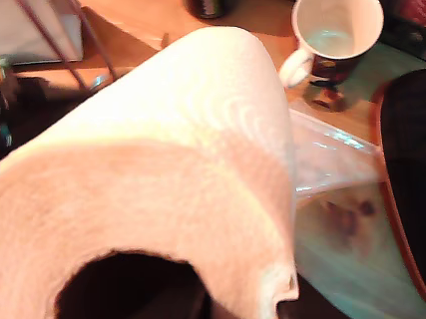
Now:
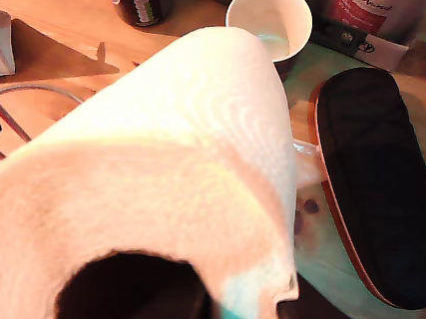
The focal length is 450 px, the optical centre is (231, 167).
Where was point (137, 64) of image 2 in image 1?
hidden
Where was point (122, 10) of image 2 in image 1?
[188, 2]
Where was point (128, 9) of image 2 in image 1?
[194, 1]
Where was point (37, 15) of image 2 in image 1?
[106, 4]
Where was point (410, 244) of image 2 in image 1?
out of view
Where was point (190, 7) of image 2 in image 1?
[254, 1]
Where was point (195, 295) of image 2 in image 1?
on the gripper
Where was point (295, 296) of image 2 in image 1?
on the gripper
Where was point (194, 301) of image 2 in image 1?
on the gripper
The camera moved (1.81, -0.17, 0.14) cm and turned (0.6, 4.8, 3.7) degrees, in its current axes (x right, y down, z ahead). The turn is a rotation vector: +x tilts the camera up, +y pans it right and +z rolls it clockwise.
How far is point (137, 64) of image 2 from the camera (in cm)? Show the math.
Same point in image 1: hidden, so can't triangulate
Depth ≈ 50.1 cm
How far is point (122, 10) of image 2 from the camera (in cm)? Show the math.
Same point in image 1: (188, 2)
Lens distortion: small
Without the rotation = (188, 2) rotated by (-0.6, -4.8, -3.7) degrees = (139, 10)
Disparity in x = 139 - 122 = 17 px
Pixels from centre = 139 - 231 = -92 px
Depth = (focal length * move right - pixels from centre * move ahead) / disparity = (450 * 1.81 - (-92) * 0.14) / 17 = (814.5 - (-12.88)) / 17 = 827.38 / 17 = 48.7 cm
